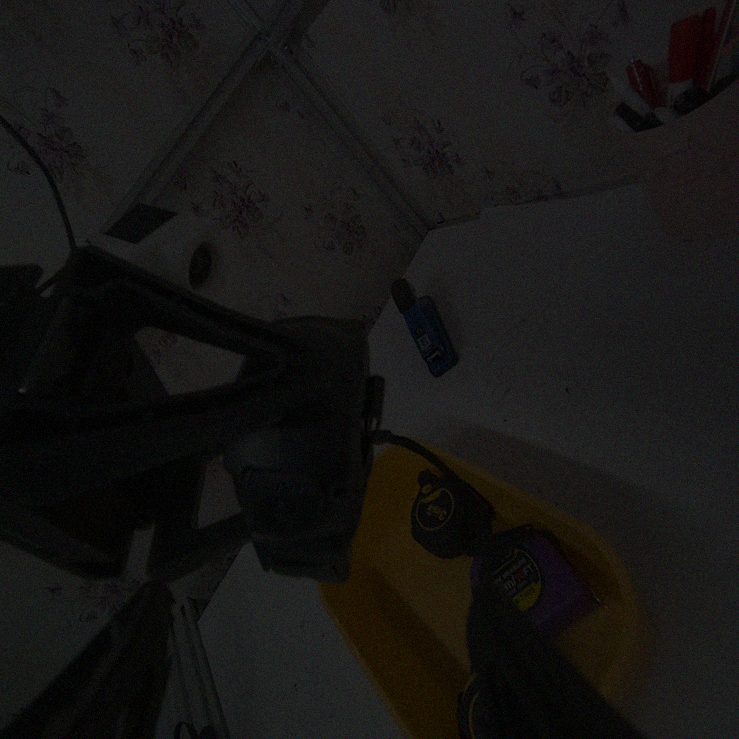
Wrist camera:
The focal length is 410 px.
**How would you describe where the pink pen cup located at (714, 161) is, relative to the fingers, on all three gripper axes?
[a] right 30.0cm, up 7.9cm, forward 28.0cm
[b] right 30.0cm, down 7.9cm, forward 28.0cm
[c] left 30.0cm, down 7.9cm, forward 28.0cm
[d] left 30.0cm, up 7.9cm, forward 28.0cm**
a

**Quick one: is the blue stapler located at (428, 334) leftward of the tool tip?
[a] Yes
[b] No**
b

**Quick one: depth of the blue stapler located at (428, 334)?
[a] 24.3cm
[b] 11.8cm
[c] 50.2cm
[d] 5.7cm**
c

